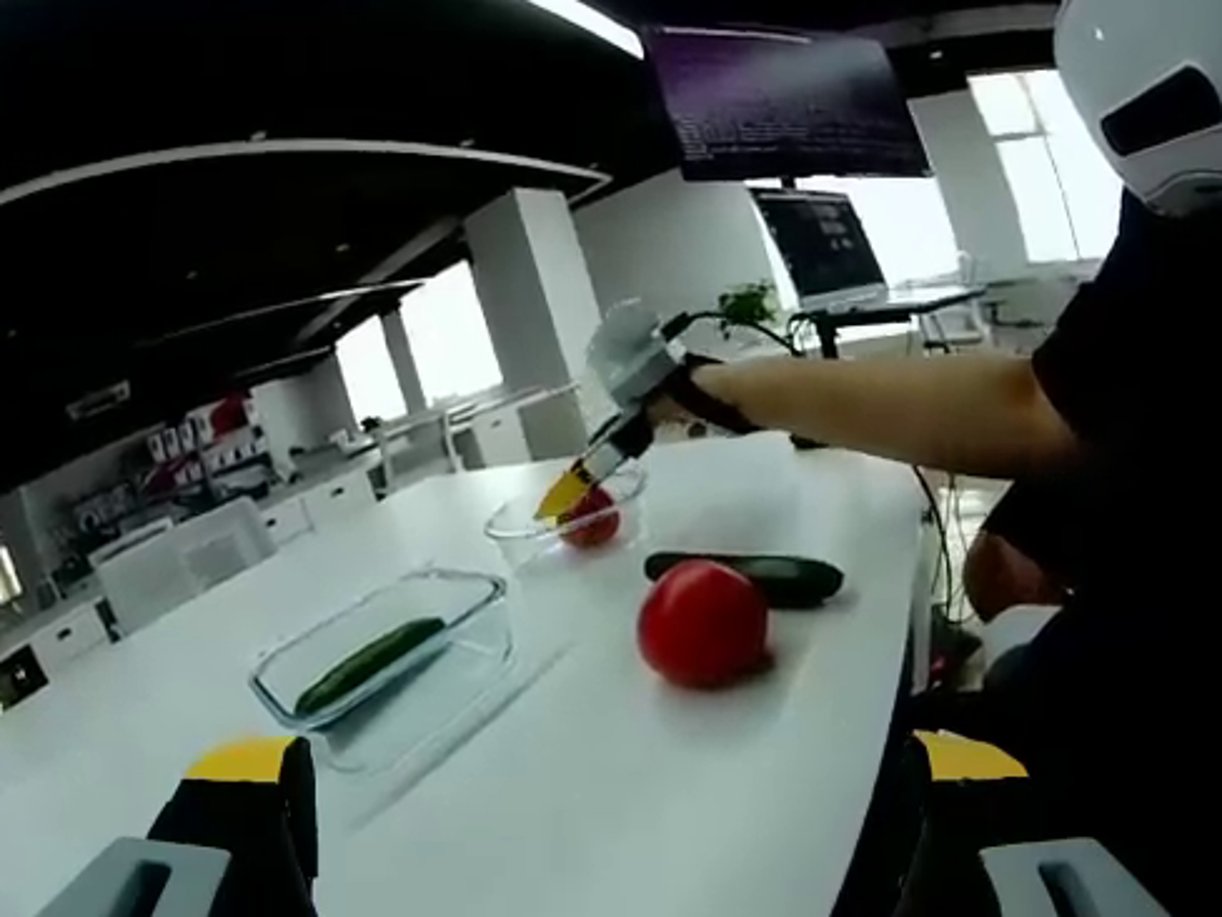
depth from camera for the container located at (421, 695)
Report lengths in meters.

about 0.355 meters

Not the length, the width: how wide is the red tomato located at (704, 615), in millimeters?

about 72 millimeters

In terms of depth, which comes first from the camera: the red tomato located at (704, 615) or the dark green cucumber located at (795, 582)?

the red tomato

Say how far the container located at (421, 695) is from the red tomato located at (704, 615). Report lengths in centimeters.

about 22.3 centimeters

